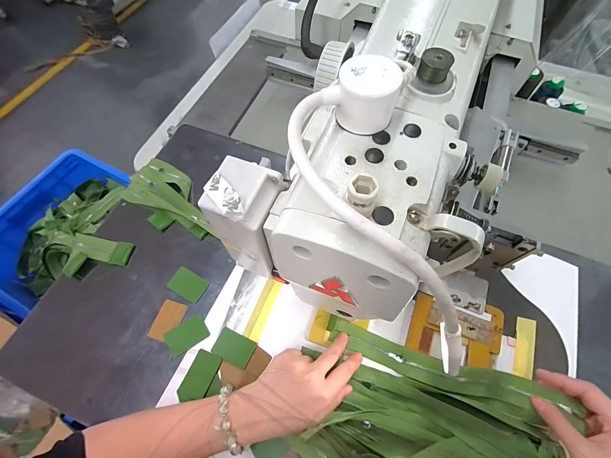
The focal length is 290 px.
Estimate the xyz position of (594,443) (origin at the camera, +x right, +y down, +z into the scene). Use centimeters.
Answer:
(27.6, 20.5, 27.9)

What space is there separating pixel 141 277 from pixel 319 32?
1.980ft

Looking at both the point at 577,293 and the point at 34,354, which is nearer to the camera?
the point at 34,354

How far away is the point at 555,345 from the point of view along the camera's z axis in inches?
15.21

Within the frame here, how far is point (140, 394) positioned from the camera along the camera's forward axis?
35.8cm

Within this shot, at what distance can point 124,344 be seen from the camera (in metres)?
0.39

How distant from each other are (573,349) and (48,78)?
2675mm

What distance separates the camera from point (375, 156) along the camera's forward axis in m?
0.19

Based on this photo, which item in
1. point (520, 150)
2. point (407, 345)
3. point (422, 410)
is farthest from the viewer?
point (520, 150)

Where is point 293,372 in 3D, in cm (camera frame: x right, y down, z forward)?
(-1.3, 15.0, 30.3)

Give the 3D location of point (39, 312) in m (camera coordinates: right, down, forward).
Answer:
(-0.367, 0.115, 0.403)

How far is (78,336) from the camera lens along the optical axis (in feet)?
1.27

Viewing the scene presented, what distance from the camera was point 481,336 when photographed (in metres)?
0.38

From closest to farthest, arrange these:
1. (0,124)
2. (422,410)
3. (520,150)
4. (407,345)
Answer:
1. (422,410)
2. (407,345)
3. (520,150)
4. (0,124)

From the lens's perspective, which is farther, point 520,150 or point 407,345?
point 520,150

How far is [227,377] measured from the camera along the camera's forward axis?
36.3cm

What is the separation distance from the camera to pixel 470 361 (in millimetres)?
370

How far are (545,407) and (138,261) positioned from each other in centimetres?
54.6

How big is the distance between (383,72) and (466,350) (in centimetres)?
36.1

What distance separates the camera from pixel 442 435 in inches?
13.11

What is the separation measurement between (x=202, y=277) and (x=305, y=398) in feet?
0.75

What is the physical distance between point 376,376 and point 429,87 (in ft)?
1.04

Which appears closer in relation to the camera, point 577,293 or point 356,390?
point 356,390
